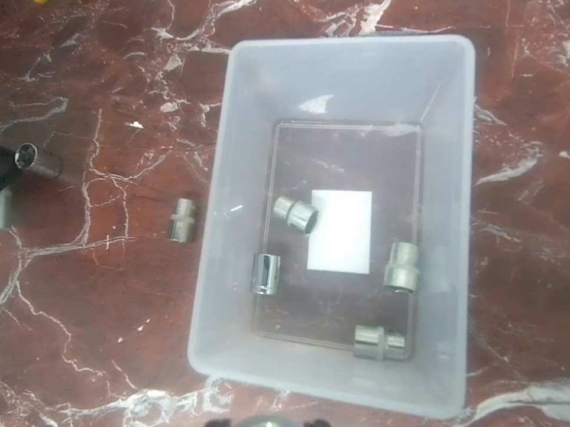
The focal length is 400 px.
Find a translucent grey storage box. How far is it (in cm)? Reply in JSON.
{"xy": [401, 81], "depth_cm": 20.3}
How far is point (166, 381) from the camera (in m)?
0.245
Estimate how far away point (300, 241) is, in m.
0.240
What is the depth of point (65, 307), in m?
0.270
